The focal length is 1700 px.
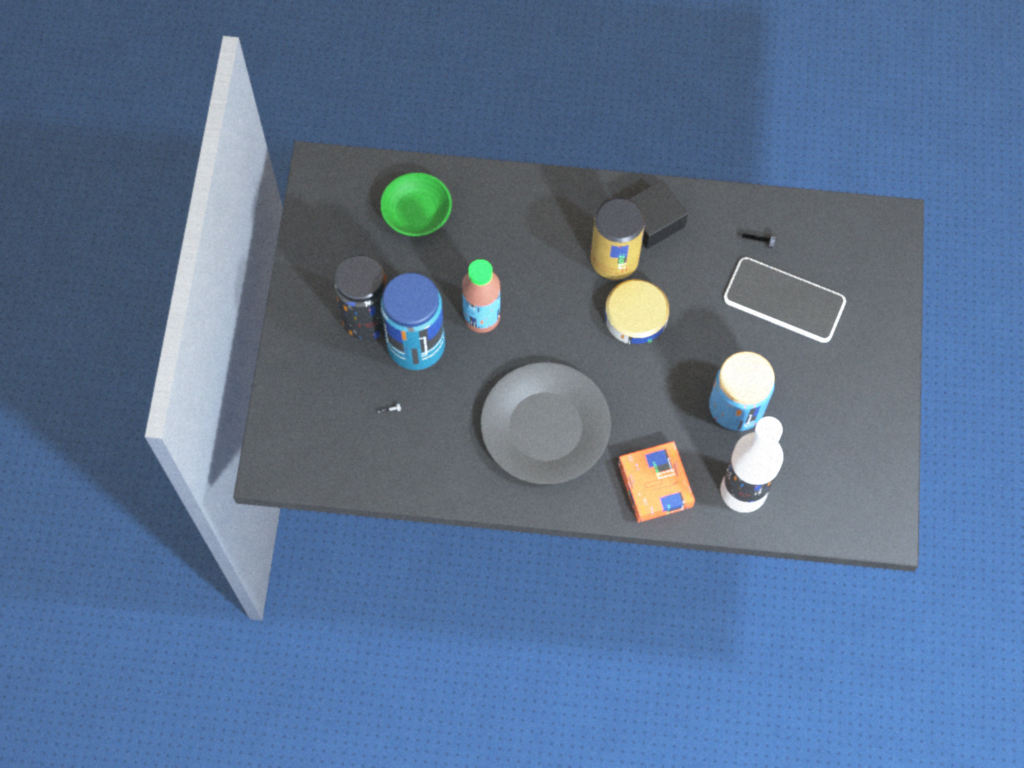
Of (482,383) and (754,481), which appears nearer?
(754,481)

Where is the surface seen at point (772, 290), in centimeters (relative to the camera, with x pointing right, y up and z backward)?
(35.5, 12.7, -231.4)

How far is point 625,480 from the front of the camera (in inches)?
86.91

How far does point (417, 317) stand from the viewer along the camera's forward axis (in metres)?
2.14

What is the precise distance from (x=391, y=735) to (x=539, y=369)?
2.602 feet

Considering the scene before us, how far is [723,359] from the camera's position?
7.495ft

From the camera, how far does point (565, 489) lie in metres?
2.22

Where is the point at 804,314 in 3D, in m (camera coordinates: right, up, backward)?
(0.396, 0.094, -2.301)

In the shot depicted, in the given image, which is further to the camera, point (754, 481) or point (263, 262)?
point (263, 262)

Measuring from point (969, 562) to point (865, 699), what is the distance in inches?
11.84

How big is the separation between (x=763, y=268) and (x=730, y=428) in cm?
24.1

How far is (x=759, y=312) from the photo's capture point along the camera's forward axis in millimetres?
2301

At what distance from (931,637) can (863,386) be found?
71.2cm

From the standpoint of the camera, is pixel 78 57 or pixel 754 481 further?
pixel 78 57

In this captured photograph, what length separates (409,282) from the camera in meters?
2.15

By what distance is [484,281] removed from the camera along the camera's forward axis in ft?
7.12

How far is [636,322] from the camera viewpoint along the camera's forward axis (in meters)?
2.27
